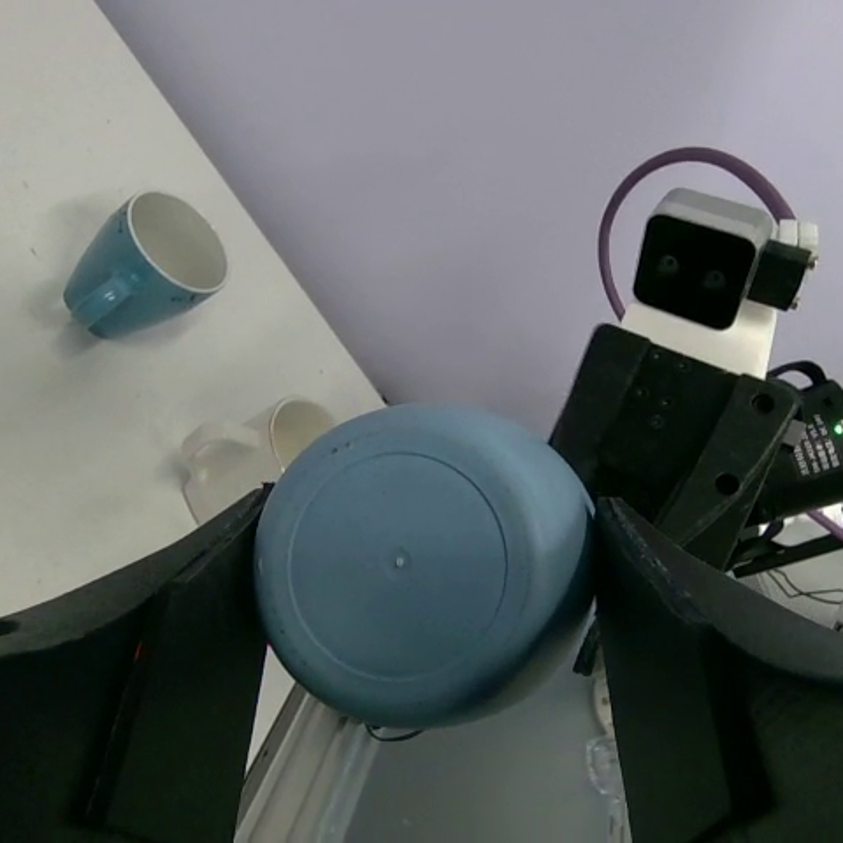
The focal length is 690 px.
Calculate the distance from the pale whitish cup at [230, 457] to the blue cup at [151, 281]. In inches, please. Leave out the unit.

5

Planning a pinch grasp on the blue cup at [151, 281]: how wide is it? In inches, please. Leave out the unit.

3

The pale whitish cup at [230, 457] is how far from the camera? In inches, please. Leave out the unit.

19

